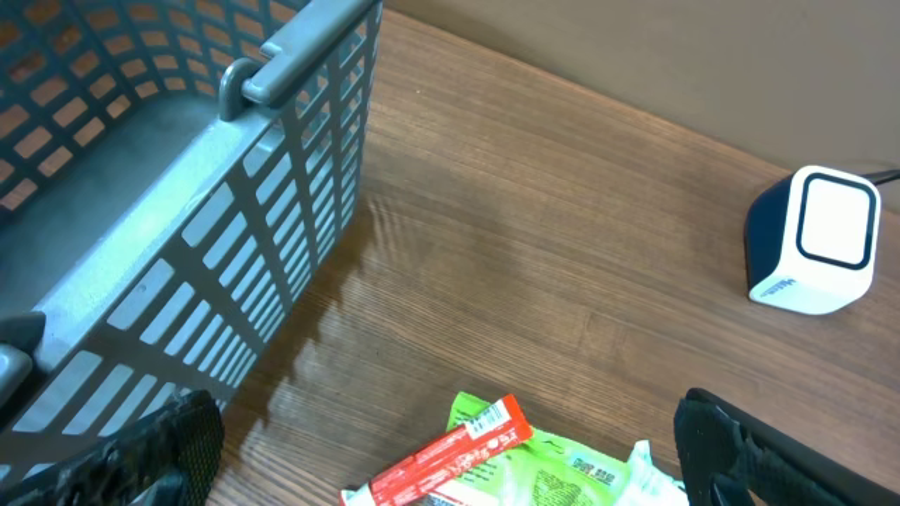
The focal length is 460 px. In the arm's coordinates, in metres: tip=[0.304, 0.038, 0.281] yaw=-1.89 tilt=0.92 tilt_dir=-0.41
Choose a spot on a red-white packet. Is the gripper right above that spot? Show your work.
Red-white packet: at (495, 430)
Going straight down, the gripper lands at: (401, 461)
Gap right in the picture ≈ 0.067 m
Gap up in the picture ≈ 0.022 m
Picture right, in the arm's axes = (cos(yaw), sin(yaw)) = (cos(-1.89), sin(-1.89)) = (-0.314, -0.949)
Picture up, in the arm's axes = (-sin(yaw), cos(yaw)) = (0.949, -0.314)
Move = gap right × picture right + gap up × picture up = 0.067 × (-0.314, -0.949) + 0.022 × (0.949, -0.314) = (0.000, -0.070) m
Target = tip + move = (0.304, 0.038) + (0.000, -0.070) = (0.304, -0.032) m
Distance to move = √(0.000² + (-0.070)²) = 0.070 m
Lined up (within 0.02 m)? 0.070 ≥ 0.02, so no
